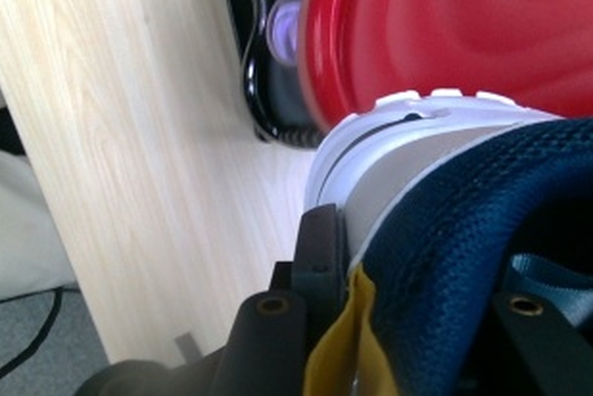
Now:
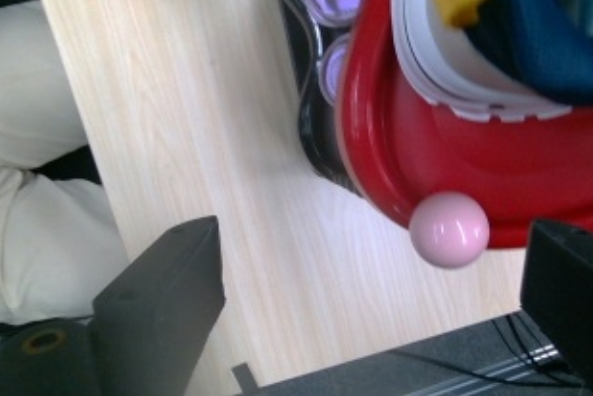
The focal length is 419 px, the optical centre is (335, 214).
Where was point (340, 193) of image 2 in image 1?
[283, 157]
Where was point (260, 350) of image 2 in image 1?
[203, 319]
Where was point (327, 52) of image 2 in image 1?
[272, 10]
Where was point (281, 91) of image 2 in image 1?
[220, 53]
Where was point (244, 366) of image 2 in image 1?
[187, 335]
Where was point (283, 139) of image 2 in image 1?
[223, 103]
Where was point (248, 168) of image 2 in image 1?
[188, 132]
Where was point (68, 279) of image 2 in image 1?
out of view
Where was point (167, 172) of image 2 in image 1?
[99, 135]
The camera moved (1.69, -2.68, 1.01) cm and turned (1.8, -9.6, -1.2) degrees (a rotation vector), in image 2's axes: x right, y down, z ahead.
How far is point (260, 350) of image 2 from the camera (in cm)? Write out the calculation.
Match in image 1: (203, 319)
Lens distortion: small
Corrected for the turn = (203, 319) rotated by (-1.8, 9.6, 1.2) degrees = (274, 327)
Shift in y = 327 - 350 = -23 px
Pixels from centre = 327 - 214 = 113 px
Depth = (focal length * move down - pixels from centre * move ahead) / shift = (419 * (-2.68) - 113 * 1.01) / (-23) = (-1122.92 - 114.13) / (-23) = -1237.05 / (-23) = 53.8 cm
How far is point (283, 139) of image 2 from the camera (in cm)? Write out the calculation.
Match in image 1: (223, 103)
Lens distortion: small
Corrected for the turn = (223, 103) rotated by (-1.8, 9.6, 1.2) degrees = (298, 118)
Shift in y = 118 - 139 = -21 px
Pixels from centre = 118 - 214 = -96 px
Depth = (focal length * move down - pixels from centre * move ahead) / shift = (419 * (-2.68) - (-96) * 1.01) / (-21) = (-1122.92 - (-96.96)) / (-21) = -1025.96 / (-21) = 48.9 cm
